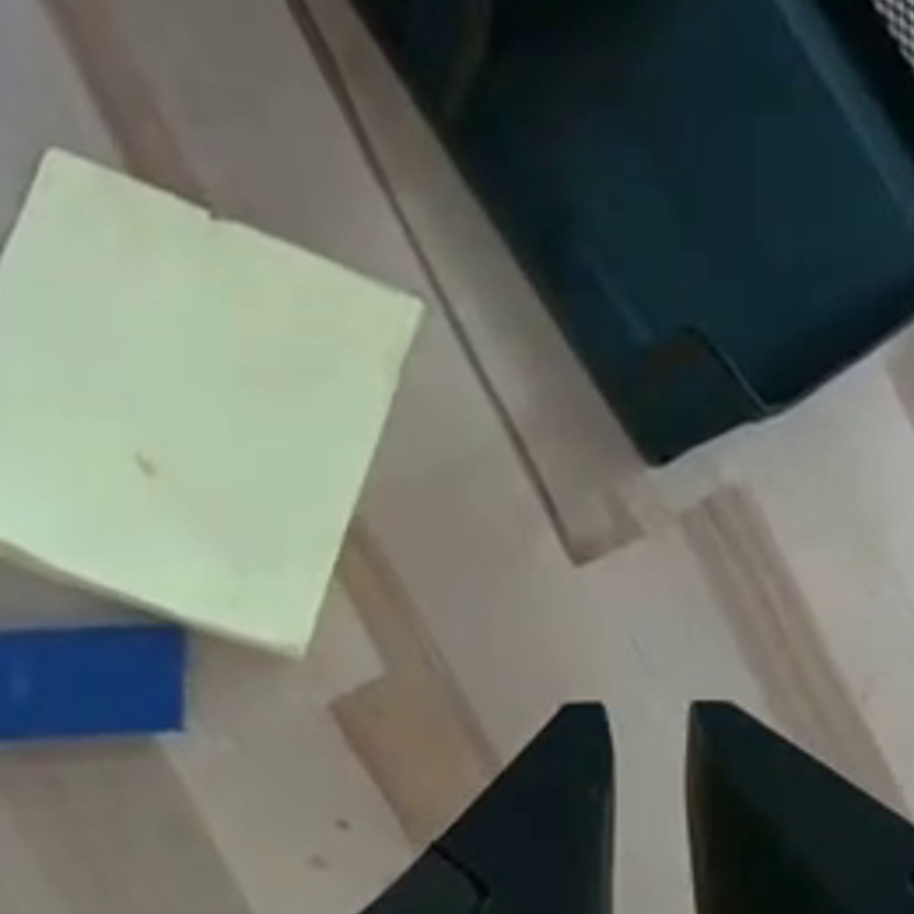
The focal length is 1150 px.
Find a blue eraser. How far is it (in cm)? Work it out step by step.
Location: (57, 681)
Edges: (35, 633), (40, 738)
Apparent size = sqrt((40 - 35)**2 + (738 - 633)**2) = 105 px
Physical size ~ 1.9 cm
Distance from the camera = focal length * physical size / apparent size = 1150 * 1.9 / 105 = 20.8 cm
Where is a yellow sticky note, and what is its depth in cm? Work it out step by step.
Location: (152, 435)
Edges: (87, 586), (238, 224)
Apparent size = sqrt((238 - 87)**2 + (586 - 224)**2) = 392 px
Physical size ~ 7.6 cm
Distance from the camera = focal length * physical size / apparent size = 1150 * 7.6 / 392 = 22.3 cm
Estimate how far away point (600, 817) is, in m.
0.081
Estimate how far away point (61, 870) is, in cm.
20.7
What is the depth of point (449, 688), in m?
0.228
